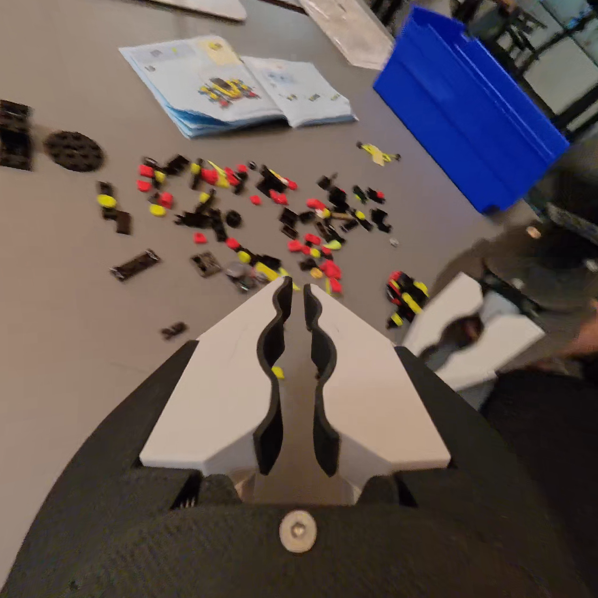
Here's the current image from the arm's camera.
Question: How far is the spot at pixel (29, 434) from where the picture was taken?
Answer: ~141 millimetres.

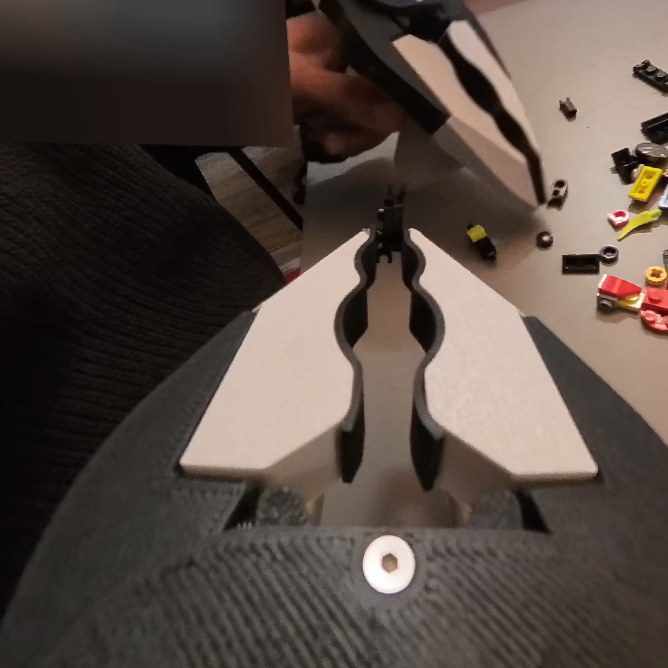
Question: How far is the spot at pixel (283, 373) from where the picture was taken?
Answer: ~83 millimetres.

